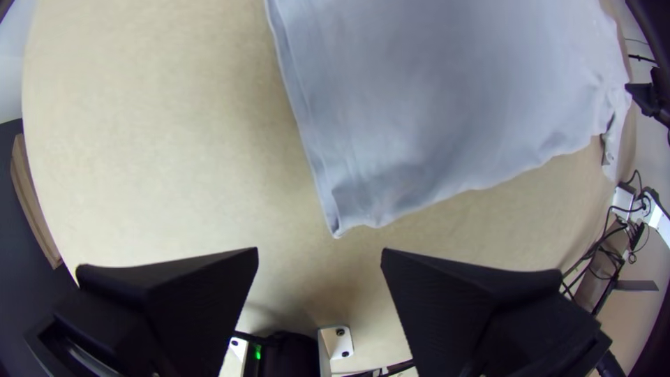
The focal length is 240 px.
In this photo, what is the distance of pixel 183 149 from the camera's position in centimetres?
12.9

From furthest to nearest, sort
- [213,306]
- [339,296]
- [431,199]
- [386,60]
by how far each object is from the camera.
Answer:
[339,296] → [431,199] → [386,60] → [213,306]

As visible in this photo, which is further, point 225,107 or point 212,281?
point 225,107

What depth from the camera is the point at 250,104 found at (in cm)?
12.4

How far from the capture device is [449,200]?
0.154 m

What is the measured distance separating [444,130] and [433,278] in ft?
0.345

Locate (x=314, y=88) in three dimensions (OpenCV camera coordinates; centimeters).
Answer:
(-0.3, -5.6, 12.4)

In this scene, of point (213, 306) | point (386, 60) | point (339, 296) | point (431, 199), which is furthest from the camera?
point (339, 296)

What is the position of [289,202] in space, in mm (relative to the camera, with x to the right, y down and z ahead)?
(-18, 6, 145)

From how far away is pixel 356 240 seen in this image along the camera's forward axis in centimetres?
15.7

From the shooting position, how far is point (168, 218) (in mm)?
143

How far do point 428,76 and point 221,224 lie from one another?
0.160m

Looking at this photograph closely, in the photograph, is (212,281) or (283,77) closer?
(212,281)

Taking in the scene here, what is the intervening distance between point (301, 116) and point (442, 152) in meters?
0.092

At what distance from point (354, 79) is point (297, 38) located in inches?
1.56

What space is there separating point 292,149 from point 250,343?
0.162 meters

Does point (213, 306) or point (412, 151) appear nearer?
point (213, 306)

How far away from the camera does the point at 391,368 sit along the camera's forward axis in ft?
0.727

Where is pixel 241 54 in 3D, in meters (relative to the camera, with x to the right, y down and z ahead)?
(-0.044, -0.076, 0.114)

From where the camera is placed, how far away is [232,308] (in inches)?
3.24

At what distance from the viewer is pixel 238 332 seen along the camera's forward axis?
16.2 cm

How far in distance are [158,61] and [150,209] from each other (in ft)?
0.331

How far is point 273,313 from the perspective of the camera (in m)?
0.176
